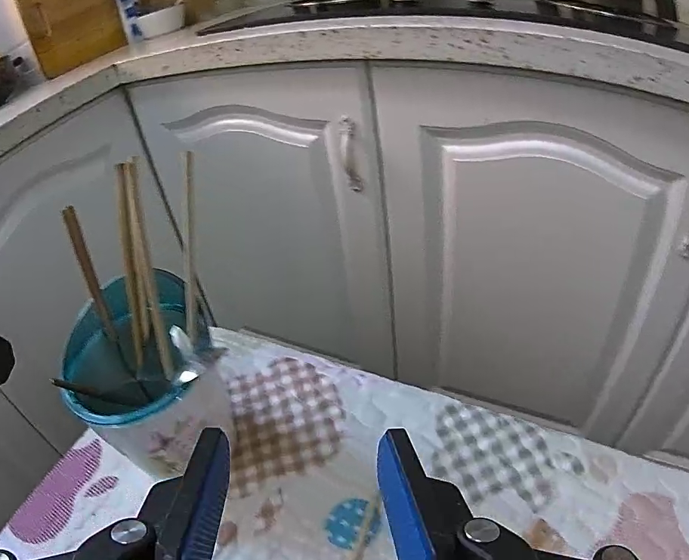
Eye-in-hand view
What's the depth of the point at x=440, y=345 in this frame? A rough figure will do.
77 cm from the camera.
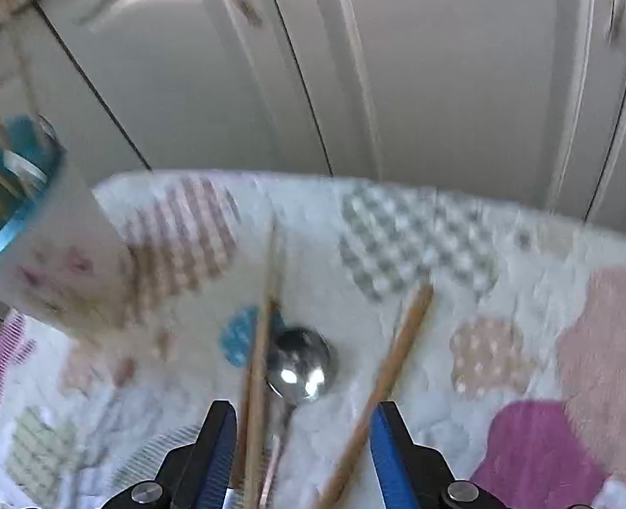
What's the depth of the point at x=337, y=137 in this frame? A rough figure will do.
65 cm from the camera.
